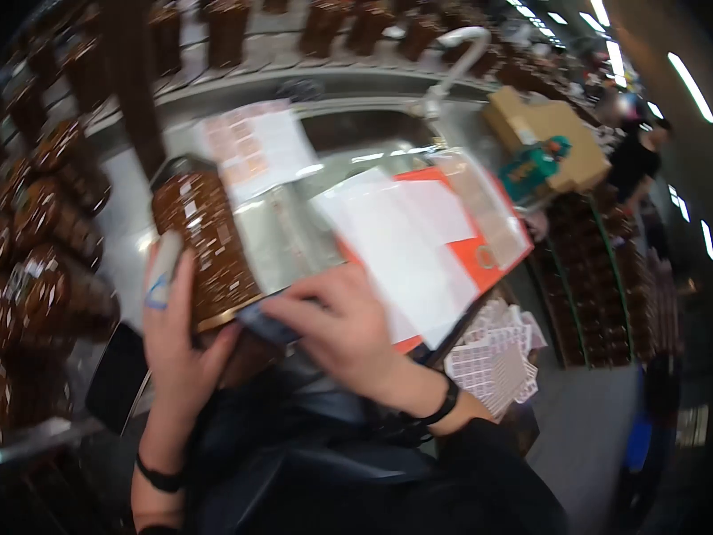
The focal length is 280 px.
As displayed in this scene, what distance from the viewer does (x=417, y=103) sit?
589mm

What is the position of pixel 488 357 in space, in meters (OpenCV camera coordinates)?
(0.443, 0.301, 0.811)

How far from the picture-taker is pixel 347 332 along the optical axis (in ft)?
0.648

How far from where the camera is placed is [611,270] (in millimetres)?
1071

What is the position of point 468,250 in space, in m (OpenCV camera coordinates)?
(0.215, -0.033, 0.499)

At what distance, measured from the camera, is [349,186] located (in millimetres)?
451

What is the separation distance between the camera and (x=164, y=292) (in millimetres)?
182

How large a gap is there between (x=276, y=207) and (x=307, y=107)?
0.239m

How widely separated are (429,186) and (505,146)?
424mm

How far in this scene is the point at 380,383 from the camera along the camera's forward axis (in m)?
0.221

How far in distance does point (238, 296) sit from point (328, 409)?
0.834 feet

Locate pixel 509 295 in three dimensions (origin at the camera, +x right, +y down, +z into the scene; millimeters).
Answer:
(581, 106, 924)

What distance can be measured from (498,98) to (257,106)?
0.728 meters

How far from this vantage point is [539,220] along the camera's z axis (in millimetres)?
1047

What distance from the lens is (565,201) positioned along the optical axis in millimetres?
1200

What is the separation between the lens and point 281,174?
0.406 metres

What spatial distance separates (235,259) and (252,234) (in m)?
0.123
